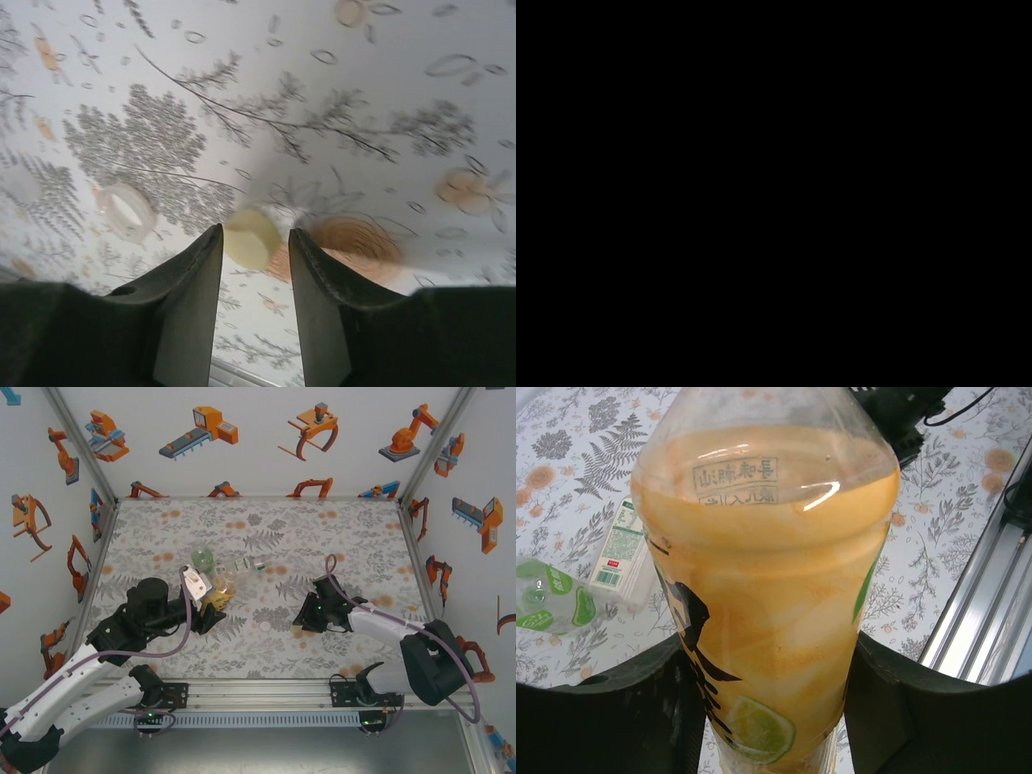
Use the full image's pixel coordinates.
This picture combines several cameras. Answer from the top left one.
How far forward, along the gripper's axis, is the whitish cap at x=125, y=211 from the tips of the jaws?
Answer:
4.6 cm
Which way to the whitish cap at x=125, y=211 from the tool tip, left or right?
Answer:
left
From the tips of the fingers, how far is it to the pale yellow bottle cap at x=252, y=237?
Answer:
0.7 cm
